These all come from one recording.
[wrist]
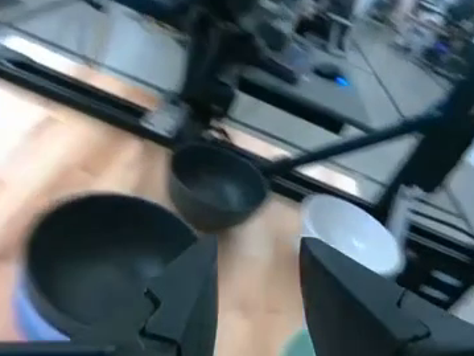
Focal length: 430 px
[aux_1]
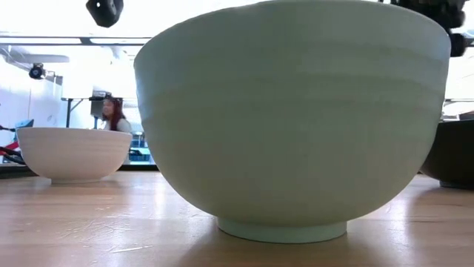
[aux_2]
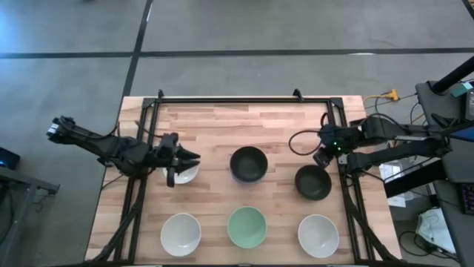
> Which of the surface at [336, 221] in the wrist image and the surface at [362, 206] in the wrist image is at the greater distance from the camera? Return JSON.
{"estimate": "surface at [362, 206] in the wrist image"}
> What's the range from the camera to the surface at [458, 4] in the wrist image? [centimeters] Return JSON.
{"estimate_cm": 436.0}
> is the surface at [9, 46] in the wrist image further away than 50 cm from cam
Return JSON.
{"estimate": true}
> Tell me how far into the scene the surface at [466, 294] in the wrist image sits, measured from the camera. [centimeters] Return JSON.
{"estimate_cm": 80.3}
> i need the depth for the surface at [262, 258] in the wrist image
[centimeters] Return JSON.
{"estimate_cm": 60.8}
